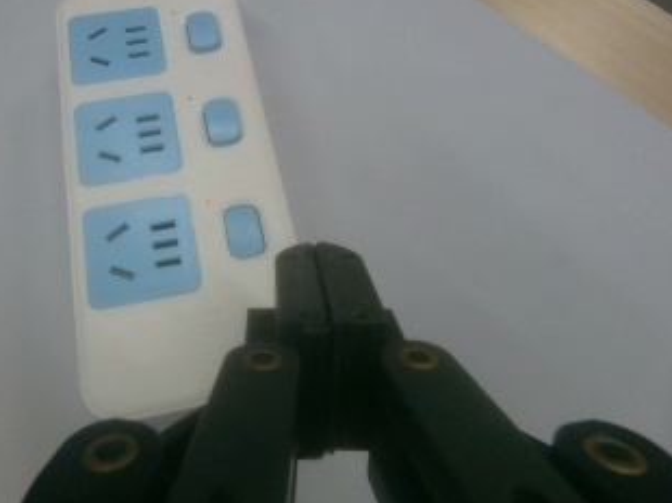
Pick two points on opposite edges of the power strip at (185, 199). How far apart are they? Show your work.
Real size ≈ 7.0 cm
Opposite edges: (67, 207), (283, 193)
Size in the image = √((283 − 67)² + (207 − 193)²) = 216 px
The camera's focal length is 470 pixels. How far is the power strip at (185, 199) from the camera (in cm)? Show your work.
Distance from the camera = focal length × real size / size in the image = 470 × 7.0 / 216 = 15.2 cm
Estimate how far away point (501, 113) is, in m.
0.208
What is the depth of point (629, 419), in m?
0.164
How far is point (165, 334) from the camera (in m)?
0.138
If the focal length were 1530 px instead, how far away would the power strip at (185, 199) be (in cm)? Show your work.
Distance from the camera = focal length × real size / size in the image = 1530 × 7.0 / 216 = 49.6 cm
